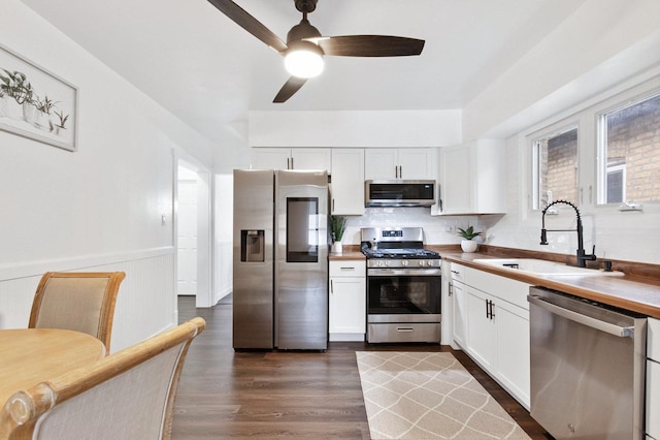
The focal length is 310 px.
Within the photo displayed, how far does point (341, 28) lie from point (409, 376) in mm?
2597

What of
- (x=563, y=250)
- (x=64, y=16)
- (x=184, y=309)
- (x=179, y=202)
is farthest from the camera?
(x=179, y=202)

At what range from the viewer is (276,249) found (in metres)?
3.03

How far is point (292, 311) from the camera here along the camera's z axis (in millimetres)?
3018

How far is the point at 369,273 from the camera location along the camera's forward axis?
311cm

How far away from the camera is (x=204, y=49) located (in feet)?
7.41

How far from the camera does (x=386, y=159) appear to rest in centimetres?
356

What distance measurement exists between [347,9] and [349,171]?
6.05ft

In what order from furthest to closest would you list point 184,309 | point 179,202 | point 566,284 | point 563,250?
1. point 179,202
2. point 184,309
3. point 563,250
4. point 566,284

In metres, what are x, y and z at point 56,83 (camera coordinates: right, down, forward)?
(-1.80, -0.90, 2.03)

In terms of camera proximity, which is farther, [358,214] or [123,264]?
[358,214]

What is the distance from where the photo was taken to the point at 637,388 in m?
1.17

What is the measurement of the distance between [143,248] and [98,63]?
1.60 m

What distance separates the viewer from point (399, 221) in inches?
148

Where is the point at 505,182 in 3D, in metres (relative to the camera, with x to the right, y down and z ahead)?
(1.83, -0.39, 3.21)

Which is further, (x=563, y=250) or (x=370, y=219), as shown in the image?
(x=370, y=219)

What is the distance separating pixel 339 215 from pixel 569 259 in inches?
86.1

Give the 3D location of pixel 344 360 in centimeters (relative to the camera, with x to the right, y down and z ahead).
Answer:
(13, 126, 276)

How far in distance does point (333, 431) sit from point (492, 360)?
126cm

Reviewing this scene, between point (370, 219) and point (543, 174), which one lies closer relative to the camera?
point (543, 174)

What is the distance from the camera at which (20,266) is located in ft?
5.87

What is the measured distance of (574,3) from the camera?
70.4 inches

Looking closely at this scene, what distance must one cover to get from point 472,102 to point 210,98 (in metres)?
2.70
